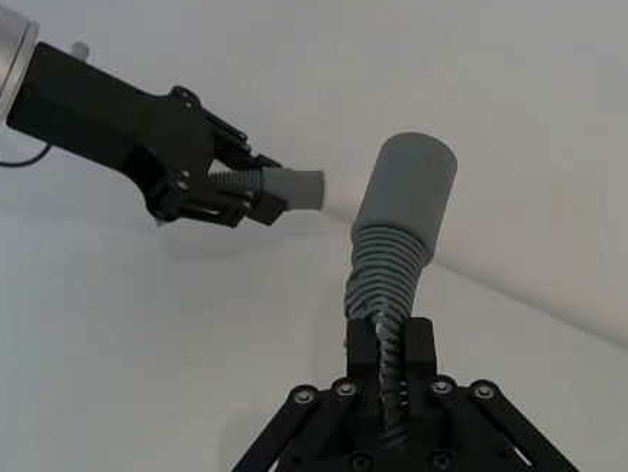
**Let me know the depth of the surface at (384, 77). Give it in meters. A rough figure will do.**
0.35 meters

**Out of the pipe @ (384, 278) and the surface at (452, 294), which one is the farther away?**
the surface at (452, 294)

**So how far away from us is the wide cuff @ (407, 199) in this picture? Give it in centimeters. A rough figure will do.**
18 centimeters

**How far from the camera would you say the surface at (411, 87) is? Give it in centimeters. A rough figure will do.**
34 centimeters

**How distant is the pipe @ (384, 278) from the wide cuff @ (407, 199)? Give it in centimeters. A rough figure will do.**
3 centimeters

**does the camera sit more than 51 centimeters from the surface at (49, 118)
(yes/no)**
no

